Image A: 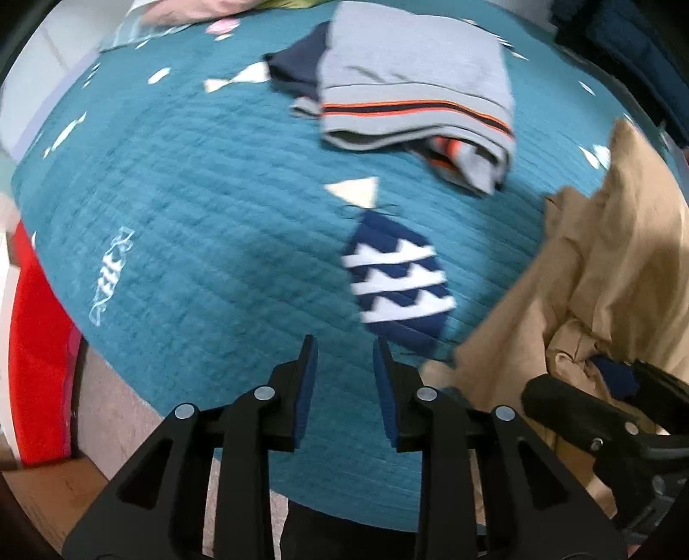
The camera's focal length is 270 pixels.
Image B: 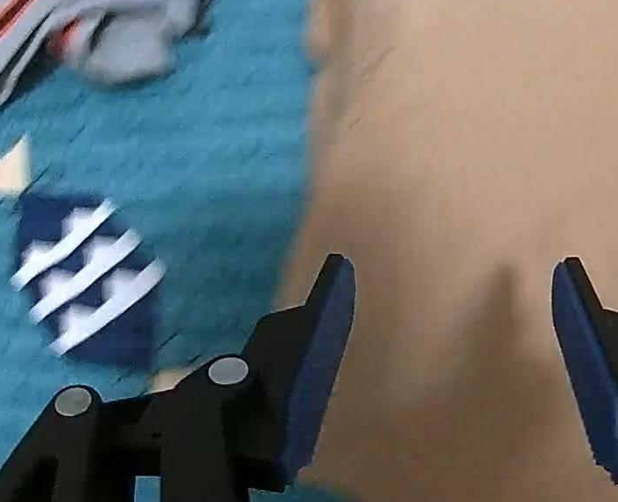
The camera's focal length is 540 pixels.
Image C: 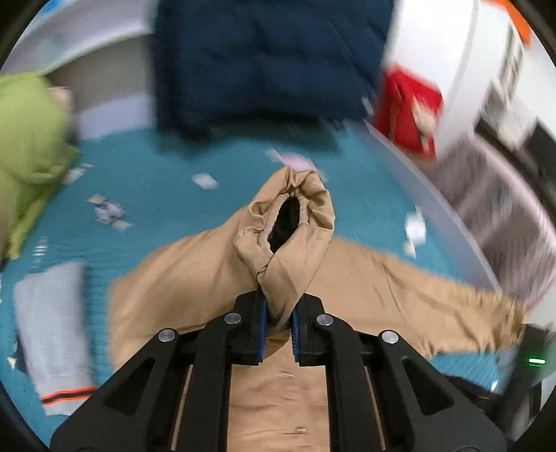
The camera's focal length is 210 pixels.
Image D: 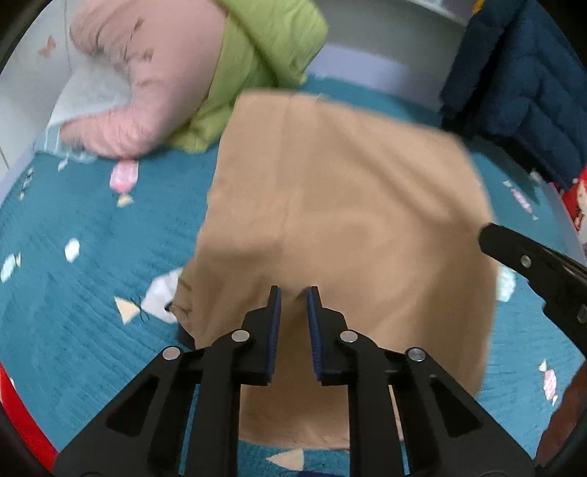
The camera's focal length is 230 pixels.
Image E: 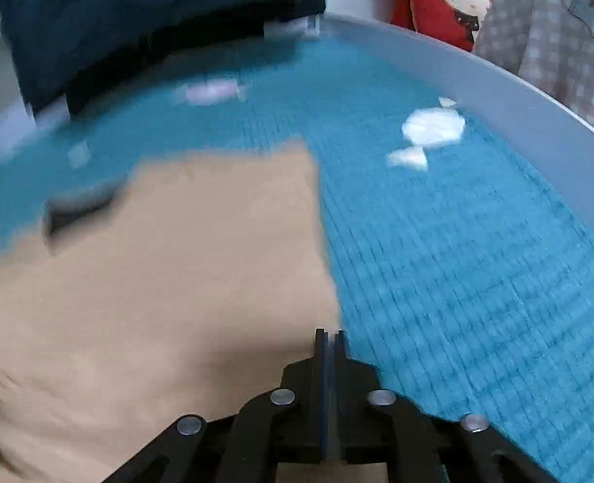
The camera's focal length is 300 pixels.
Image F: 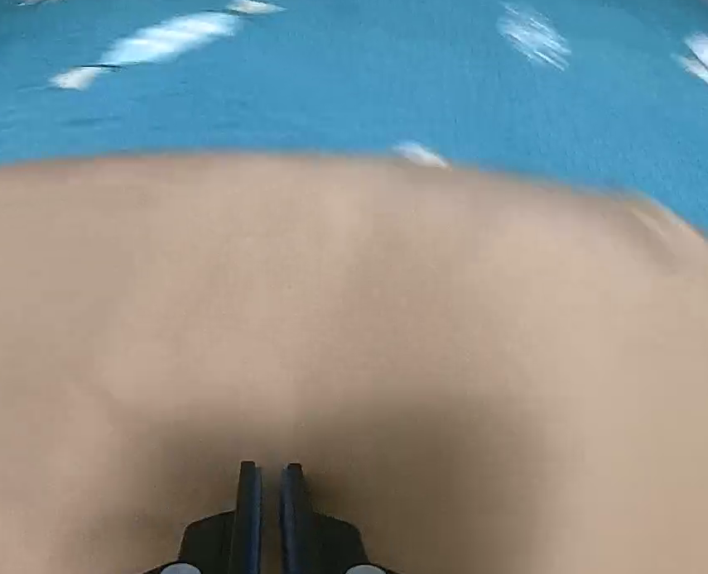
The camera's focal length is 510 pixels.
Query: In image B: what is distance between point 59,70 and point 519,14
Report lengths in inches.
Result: 9.1
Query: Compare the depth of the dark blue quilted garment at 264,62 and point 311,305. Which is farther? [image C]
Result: dark blue quilted garment at 264,62
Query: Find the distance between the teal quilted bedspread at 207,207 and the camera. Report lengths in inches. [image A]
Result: 7.3
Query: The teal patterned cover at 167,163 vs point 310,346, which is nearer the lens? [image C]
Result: point 310,346
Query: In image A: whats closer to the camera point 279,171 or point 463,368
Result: point 463,368
